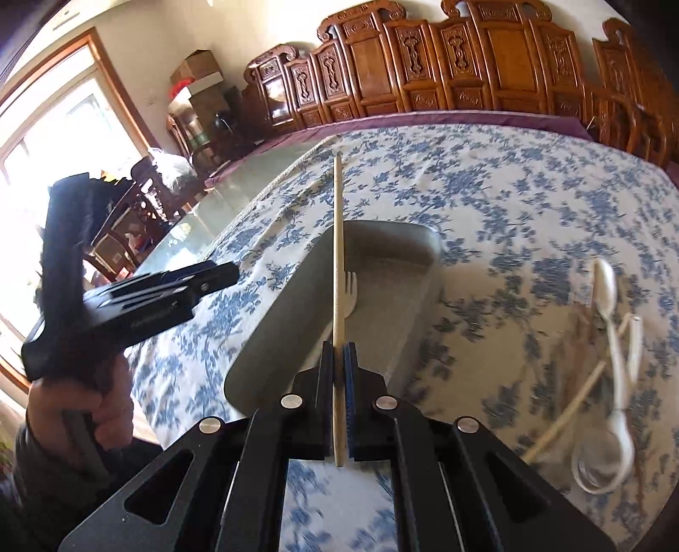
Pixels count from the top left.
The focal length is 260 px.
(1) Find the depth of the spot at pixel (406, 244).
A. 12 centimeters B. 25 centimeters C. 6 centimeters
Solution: B
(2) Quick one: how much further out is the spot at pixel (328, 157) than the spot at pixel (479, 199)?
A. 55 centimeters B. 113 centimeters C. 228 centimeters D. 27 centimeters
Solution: D
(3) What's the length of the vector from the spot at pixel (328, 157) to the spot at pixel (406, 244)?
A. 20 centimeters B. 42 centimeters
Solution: B
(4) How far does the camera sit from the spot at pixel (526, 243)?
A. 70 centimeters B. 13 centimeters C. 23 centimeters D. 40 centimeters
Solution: C
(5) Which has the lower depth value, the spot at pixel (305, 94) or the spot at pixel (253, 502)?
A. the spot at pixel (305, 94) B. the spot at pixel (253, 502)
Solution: B
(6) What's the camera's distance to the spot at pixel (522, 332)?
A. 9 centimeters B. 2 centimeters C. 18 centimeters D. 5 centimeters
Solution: C
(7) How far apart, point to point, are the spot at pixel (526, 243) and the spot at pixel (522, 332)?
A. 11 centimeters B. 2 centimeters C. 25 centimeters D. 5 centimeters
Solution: A
